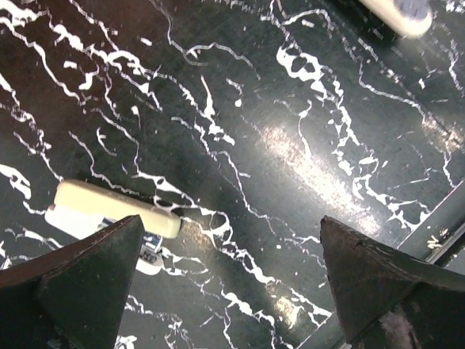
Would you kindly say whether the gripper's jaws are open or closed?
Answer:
The gripper's jaws are open, with a wide gap between them.
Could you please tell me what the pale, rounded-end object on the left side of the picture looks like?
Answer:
It looks like a small bar-shaped item with a cream side and a white side, though I can't be sure exactly what it is.
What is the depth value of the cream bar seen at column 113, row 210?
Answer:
The depth is 24.7 cm.
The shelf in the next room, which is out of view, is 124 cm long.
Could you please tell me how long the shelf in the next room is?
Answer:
124 cm
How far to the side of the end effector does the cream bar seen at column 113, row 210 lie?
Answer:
About 9.4 cm left.
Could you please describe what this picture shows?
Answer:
It shows a dark gripper with two jaws over a black, white-veined marble-look surface, with a cream and white bar-shaped item on the left and another pale item partly in view at the top right.
